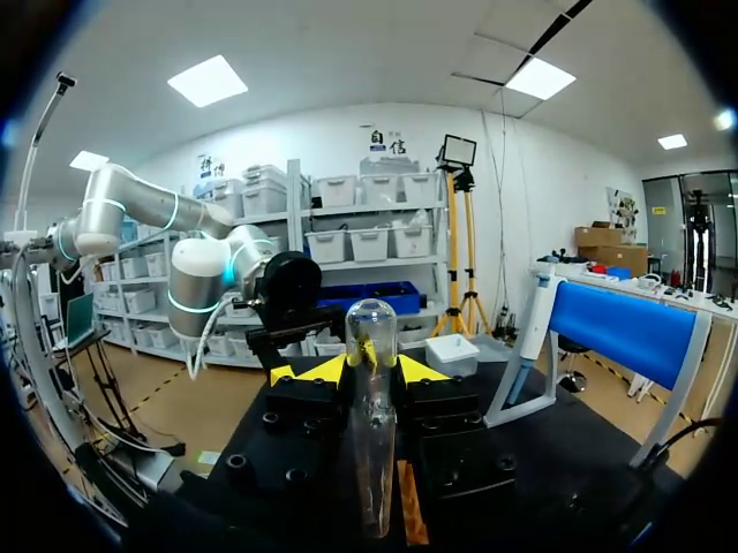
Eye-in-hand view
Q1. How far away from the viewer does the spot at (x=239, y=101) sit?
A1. 68.5 in

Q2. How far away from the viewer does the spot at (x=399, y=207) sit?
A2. 69.7 in

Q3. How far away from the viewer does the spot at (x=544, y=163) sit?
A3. 92.0 in

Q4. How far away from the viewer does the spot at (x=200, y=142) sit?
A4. 84.0 in

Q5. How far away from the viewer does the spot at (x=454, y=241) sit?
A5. 66.9 in

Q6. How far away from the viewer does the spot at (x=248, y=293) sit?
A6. 12.5 in

